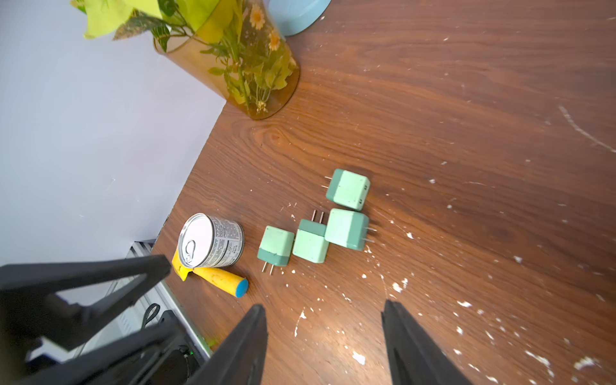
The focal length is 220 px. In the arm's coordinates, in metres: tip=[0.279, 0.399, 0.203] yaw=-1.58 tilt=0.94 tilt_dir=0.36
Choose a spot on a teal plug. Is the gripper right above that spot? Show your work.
Teal plug: at (277, 242)
Going straight down, the gripper lands at: (389, 301)
Error right in the picture ≈ -0.144 m
Error up in the picture ≈ 0.069 m
Picture right, in the arm's axes = (cos(yaw), sin(yaw)) = (cos(-1.58), sin(-1.58)) = (-0.009, -1.000)
Picture up, in the arm's axes = (-sin(yaw), cos(yaw)) = (1.000, -0.009)
Move = error right × picture right + error up × picture up = -0.144 × (-0.009, -1.000) + 0.069 × (1.000, -0.009) = (0.070, 0.143) m
Target = tip + move = (0.279, 0.399) + (0.070, 0.143) = (0.349, 0.542) m
Length of the move = √(0.070² + 0.143²) = 0.159 m
Lined up (within 0.02 m)? 0.159 ≥ 0.02, so no
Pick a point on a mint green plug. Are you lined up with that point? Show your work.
Mint green plug: at (347, 223)
Going straight down, the gripper lands at: (389, 301)
Error right in the picture ≈ -0.037 m
Error up in the picture ≈ 0.083 m
Picture right, in the arm's axes = (cos(yaw), sin(yaw)) = (cos(-1.58), sin(-1.58)) = (-0.009, -1.000)
Picture up, in the arm's axes = (-sin(yaw), cos(yaw)) = (1.000, -0.009)
Move = error right × picture right + error up × picture up = -0.037 × (-0.009, -1.000) + 0.083 × (1.000, -0.009) = (0.083, 0.036) m
Target = tip + move = (0.279, 0.399) + (0.083, 0.036) = (0.362, 0.435) m
Length of the move = √(0.083² + 0.036²) = 0.090 m
Lined up (within 0.02 m)? 0.090 ≥ 0.02, so no
